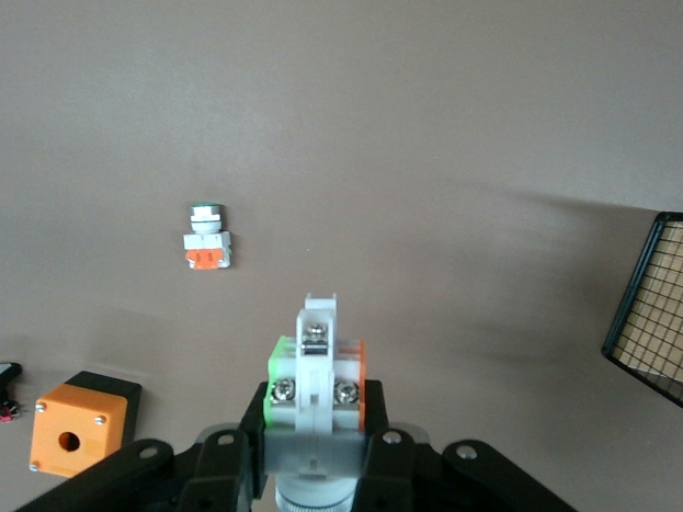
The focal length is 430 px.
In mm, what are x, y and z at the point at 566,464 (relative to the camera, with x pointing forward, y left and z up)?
(464, -250, -232)

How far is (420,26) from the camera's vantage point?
1.298 feet

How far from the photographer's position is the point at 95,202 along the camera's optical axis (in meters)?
0.432

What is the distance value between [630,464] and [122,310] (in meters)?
0.580

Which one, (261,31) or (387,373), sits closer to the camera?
(261,31)

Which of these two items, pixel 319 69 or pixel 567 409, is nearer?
pixel 319 69

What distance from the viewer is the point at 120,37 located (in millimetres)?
405

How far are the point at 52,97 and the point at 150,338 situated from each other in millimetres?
259

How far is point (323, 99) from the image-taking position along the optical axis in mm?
409

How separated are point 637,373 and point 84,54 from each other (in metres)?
0.612

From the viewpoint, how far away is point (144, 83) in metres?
0.411

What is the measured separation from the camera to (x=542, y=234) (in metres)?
0.424

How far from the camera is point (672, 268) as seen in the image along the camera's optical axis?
1.343 ft

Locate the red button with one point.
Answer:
[318,371]

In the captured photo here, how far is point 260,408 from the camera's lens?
0.138 meters

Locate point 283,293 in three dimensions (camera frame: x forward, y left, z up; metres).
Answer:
(0.441, 0.060, -0.039)

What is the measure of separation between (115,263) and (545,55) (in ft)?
1.548

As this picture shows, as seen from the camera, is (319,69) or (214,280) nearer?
(319,69)
